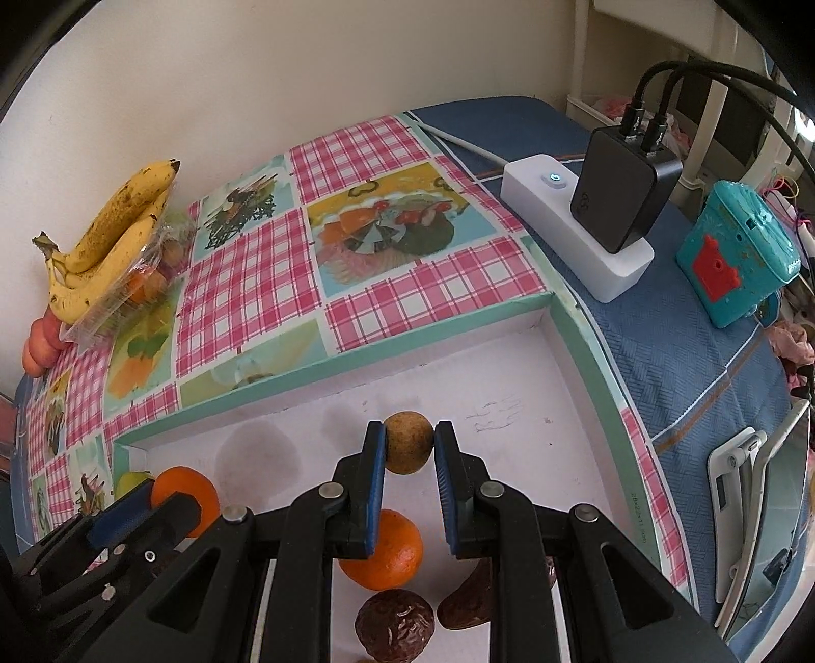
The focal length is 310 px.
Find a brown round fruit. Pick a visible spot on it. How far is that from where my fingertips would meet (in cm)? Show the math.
Where the fingertips would meet: pixel (408, 436), depth ~ 12.9 cm
Brown round fruit: pixel (408, 429), depth ~ 12.4 cm
Ahead = object depth - fingertip depth = 12.4 - 12.9 = -0.5 cm
Right of the fingertips ~ 0.0 cm
Down from the fingertips ~ -0.5 cm
Straight-line distance = sqrt(ahead**2 + right**2 + down**2) = sqrt((-0.5)**2 + 0.0**2 + (-0.5)**2) = 0.7 cm
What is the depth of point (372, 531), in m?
0.069
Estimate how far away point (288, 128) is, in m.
0.266
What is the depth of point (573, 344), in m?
0.128
